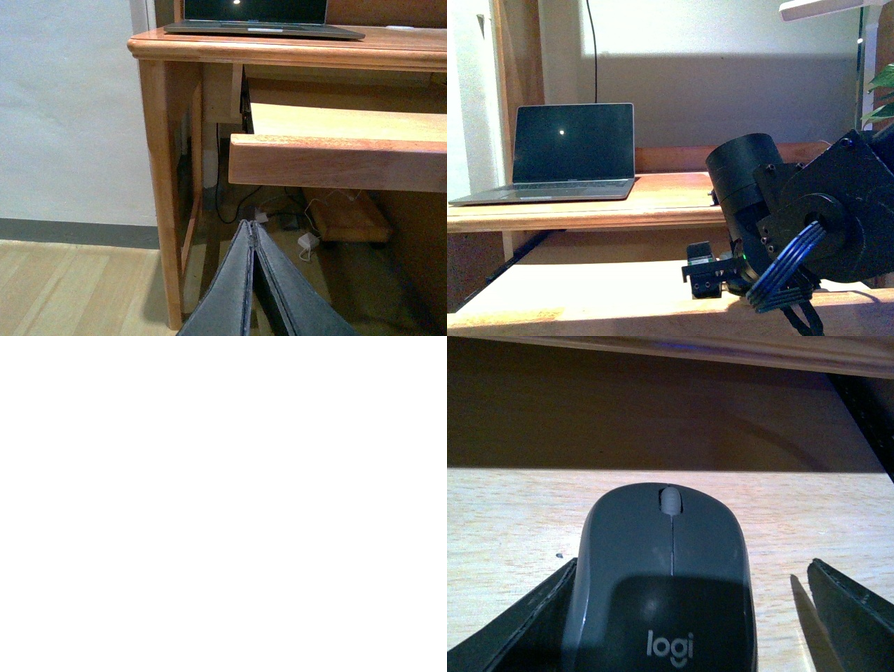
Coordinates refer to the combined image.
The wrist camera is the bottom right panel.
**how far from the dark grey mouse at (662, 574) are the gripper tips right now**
0.9 inches

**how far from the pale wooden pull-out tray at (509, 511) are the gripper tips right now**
3.1 inches

